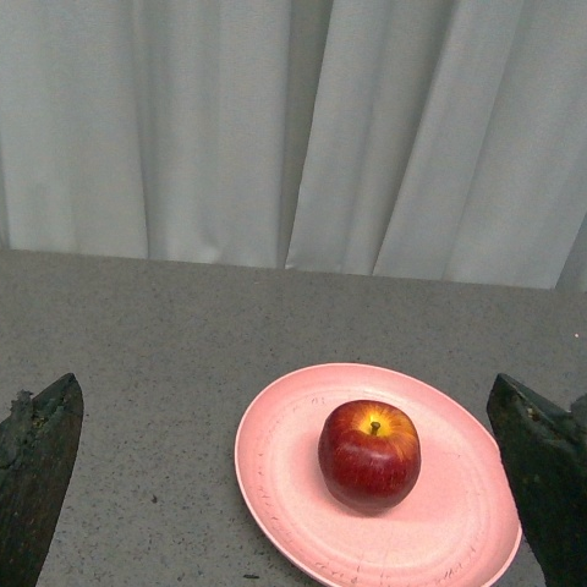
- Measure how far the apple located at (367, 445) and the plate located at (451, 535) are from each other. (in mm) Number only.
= 103
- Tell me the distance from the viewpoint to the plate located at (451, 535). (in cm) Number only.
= 37.1
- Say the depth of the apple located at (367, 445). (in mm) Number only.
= 354
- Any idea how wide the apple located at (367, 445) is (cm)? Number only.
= 7.4
